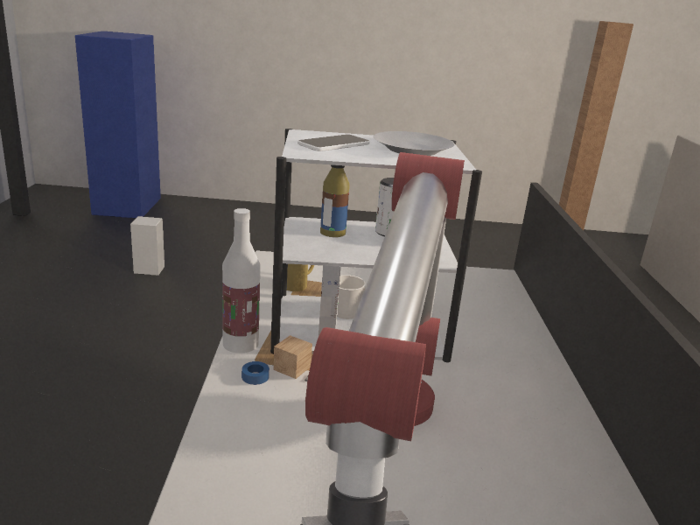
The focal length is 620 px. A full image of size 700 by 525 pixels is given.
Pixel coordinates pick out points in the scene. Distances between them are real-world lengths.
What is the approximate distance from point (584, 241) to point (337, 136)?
1.874 feet

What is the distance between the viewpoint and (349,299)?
142.7 cm

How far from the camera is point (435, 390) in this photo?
48.50 inches

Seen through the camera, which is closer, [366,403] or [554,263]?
[366,403]

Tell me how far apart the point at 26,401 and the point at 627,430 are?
213.0 centimetres

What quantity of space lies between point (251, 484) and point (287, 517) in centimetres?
8.7

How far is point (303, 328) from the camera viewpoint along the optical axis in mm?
1401

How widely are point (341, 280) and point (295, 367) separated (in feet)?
1.050

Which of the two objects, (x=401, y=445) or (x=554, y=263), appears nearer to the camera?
(x=401, y=445)

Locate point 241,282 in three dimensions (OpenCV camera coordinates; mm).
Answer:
(-217, 39, 1236)

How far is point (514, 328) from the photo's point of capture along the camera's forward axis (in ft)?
4.903

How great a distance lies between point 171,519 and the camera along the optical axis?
889 millimetres

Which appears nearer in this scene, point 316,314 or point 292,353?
point 292,353

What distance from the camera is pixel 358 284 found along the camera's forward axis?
58.23 inches

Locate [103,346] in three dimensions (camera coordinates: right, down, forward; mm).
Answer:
(-1079, 366, 2725)

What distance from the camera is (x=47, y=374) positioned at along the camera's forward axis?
2506 mm

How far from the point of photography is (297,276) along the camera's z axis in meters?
1.569
